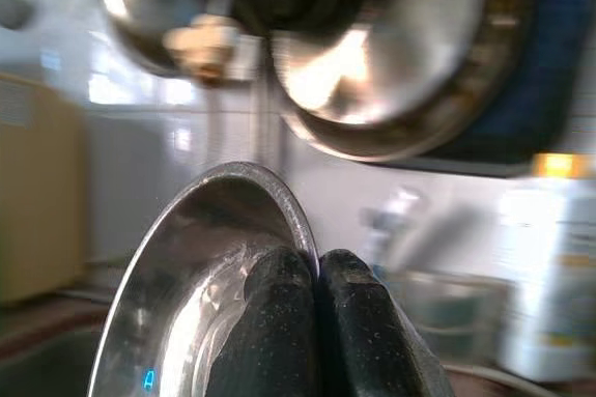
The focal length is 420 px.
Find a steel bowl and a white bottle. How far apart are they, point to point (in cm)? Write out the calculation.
Steel bowl: at (177, 306), depth: about 20.0 cm
White bottle: at (550, 217), depth: about 38.7 cm
Offset across the image: about 31.1 cm
Depth offset = 38.7 - 20.0 = 18.7 cm
Total distance = sqrt(offset across the image^2 + depth offset^2) = sqrt(31.1^2 + 18.7^2) = 36.3 cm
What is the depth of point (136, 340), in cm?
20.1
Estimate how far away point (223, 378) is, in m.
0.061
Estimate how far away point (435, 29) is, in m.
0.397
